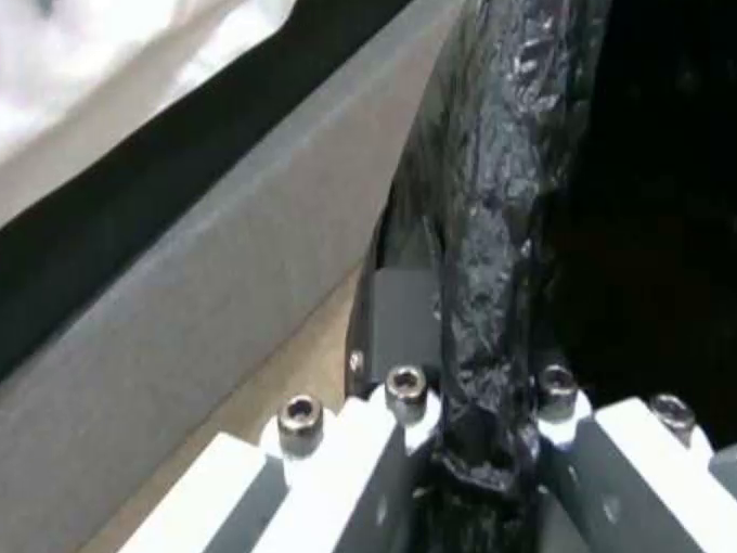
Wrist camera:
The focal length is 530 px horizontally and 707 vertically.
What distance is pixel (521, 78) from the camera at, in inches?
3.8
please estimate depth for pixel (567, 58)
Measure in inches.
3.9
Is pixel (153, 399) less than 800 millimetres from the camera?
Yep
